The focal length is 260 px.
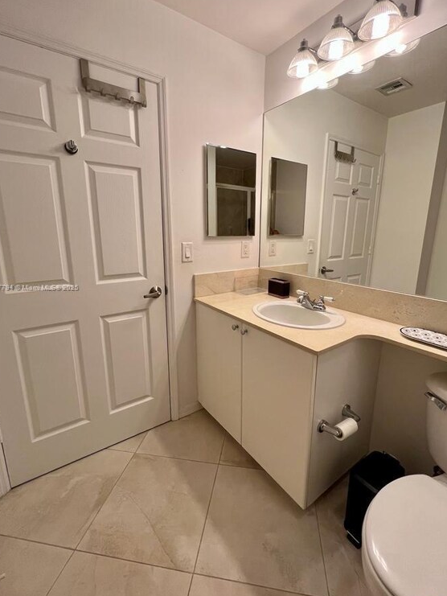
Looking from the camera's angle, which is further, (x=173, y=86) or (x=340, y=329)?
(x=173, y=86)

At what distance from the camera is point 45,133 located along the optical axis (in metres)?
1.13

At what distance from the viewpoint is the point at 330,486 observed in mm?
1306

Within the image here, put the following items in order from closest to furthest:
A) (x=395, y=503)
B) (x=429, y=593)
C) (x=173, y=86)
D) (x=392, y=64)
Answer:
(x=429, y=593) < (x=395, y=503) < (x=392, y=64) < (x=173, y=86)

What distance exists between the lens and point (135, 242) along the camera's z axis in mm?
1428

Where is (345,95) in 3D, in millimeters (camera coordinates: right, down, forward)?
(637, -1059, 1312)

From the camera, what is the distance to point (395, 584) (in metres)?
0.65

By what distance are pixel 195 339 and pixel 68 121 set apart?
1306mm

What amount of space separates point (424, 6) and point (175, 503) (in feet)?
7.65

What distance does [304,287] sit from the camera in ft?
5.41

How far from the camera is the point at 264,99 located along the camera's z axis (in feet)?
5.48

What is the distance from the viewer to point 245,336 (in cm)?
129

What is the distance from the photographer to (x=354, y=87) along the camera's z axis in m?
1.26

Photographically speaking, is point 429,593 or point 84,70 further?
point 84,70

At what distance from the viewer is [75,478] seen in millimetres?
1411

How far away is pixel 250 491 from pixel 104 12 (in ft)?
7.58

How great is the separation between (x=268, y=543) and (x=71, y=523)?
0.84 metres

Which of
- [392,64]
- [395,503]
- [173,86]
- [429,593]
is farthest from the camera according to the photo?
[173,86]

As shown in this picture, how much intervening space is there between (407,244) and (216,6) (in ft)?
4.88

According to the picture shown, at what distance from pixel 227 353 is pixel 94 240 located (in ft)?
2.93

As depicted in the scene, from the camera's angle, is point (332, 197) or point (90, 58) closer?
point (90, 58)

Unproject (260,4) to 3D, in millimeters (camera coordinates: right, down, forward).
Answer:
(180, -1427, 1218)

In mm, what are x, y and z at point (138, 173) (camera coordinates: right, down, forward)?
(-438, -654, 1368)
